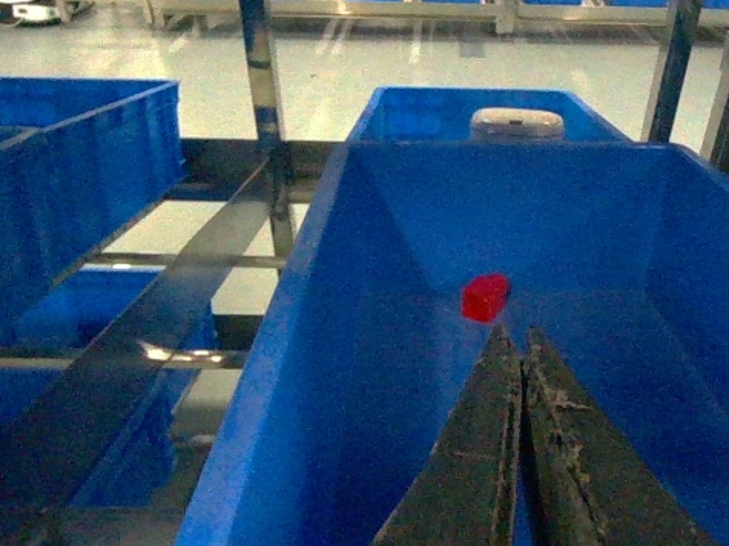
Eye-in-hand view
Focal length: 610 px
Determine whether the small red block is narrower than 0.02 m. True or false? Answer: False.
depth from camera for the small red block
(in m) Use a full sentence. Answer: Along the camera's viewing axis, the small red block is 0.617 m out.
